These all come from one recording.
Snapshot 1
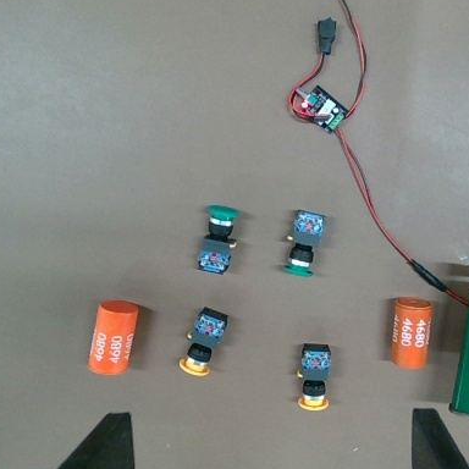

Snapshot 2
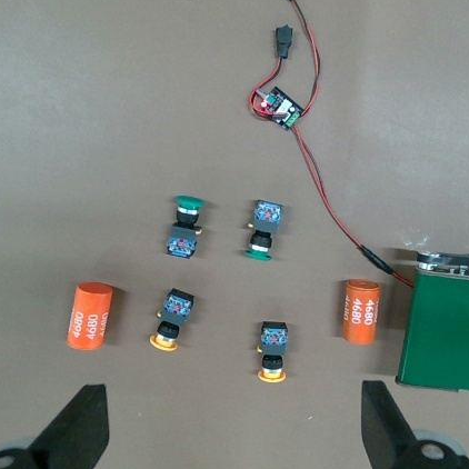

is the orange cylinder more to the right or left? left
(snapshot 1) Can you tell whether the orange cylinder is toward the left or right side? left
